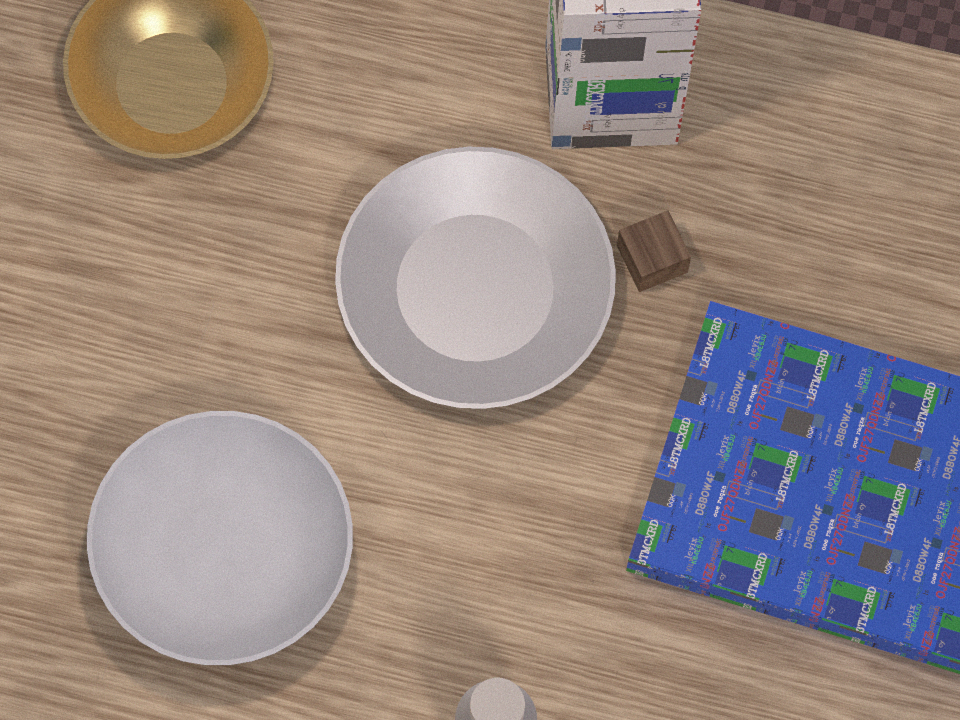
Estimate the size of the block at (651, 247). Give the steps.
Physical size ≈ 3.8 cm
Edges: (641, 221), (665, 281)
Size in pixels = √((665 - 641)² + (281 - 221)²) = 65 px
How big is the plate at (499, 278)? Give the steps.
Physical size ≈ 16.5 cm
Edges: (336, 270), (614, 284)
Size in pixels = √((614 - 336)² + (284 - 270)²) = 278 px
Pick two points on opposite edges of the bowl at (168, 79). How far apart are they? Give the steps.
Physical size ≈ 12.4 cm
Edges: (64, 79), (270, 79)
Size in pixels = 270 - 64 = 206 px
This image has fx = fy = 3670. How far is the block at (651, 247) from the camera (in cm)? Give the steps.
Depth = focal length × physical size / size in pixels = 3670 × 3.8 / 65 = 214.6 cm
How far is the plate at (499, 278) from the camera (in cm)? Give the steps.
Depth = focal length × physical size / size in pixels = 3670 × 16.5 / 278 = 217.8 cm
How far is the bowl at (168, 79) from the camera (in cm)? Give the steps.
Depth = focal length × physical size / size in pixels = 3670 × 12.4 / 206 = 220.9 cm
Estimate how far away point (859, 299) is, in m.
2.206
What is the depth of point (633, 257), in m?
2.185
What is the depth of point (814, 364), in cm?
216.7
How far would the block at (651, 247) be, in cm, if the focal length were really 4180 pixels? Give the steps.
Depth = focal length × physical size / size in pixels = 4180 × 3.8 / 65 = 244.4 cm
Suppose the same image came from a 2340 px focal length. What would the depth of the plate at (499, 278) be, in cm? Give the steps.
Depth = focal length × physical size / size in pixels = 2340 × 16.5 / 278 = 138.9 cm
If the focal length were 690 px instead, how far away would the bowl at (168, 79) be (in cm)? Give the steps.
Depth = focal length × physical size / size in pixels = 690 × 12.4 / 206 = 41.5 cm
